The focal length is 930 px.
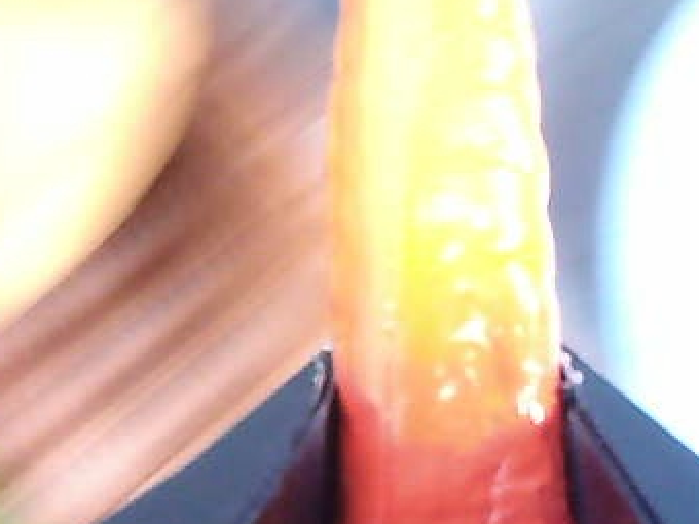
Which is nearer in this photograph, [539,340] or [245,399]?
[539,340]

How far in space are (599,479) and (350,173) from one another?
0.051 m

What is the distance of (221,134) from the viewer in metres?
0.260

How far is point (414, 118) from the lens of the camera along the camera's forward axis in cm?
11.9

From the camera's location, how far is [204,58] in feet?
0.843

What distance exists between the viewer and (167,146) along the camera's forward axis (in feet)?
0.896

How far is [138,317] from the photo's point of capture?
0.286 meters

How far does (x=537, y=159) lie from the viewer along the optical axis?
0.121 m

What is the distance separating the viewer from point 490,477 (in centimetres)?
10.5

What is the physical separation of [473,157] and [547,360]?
27mm

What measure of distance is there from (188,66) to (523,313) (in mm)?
170

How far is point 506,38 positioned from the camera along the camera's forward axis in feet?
0.407

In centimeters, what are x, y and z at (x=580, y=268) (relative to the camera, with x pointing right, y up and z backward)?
(8.1, -0.2, -32.4)

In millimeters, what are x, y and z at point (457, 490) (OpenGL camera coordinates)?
(12, -25, -105)

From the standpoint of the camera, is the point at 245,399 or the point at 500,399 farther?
the point at 245,399

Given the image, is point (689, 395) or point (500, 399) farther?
point (689, 395)

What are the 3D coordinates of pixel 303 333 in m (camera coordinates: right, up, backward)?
(-0.013, -0.020, -0.273)

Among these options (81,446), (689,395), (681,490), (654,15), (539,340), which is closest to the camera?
(681,490)

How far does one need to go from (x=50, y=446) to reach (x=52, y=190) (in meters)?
0.076

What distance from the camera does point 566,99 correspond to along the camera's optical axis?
0.335 m

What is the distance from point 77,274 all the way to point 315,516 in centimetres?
19.2

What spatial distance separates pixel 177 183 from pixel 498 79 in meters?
0.174

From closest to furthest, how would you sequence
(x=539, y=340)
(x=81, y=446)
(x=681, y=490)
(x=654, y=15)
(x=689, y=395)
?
(x=681, y=490) < (x=539, y=340) < (x=81, y=446) < (x=689, y=395) < (x=654, y=15)
